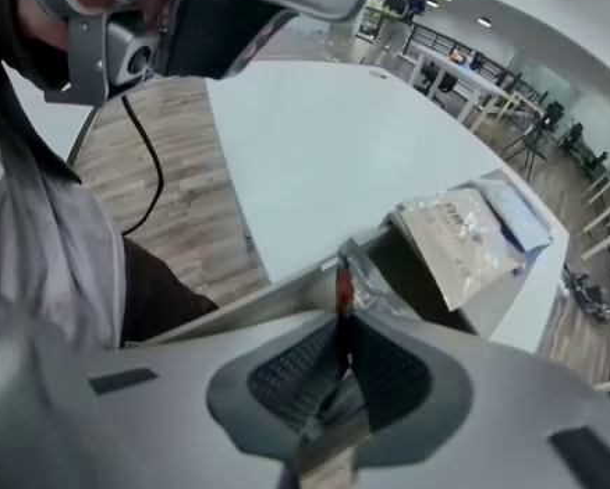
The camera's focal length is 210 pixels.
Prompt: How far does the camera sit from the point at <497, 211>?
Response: Approximately 143mm.

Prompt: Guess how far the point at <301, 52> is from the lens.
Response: Estimated at 2707mm.

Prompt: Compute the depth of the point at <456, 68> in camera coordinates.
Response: Roughly 1158mm from the viewpoint.

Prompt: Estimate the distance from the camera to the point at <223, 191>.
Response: Depth: 1168mm.

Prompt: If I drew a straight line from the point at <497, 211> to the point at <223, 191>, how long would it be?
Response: They're about 1240mm apart.

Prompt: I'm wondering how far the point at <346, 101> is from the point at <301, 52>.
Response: Straight line: 3738mm.

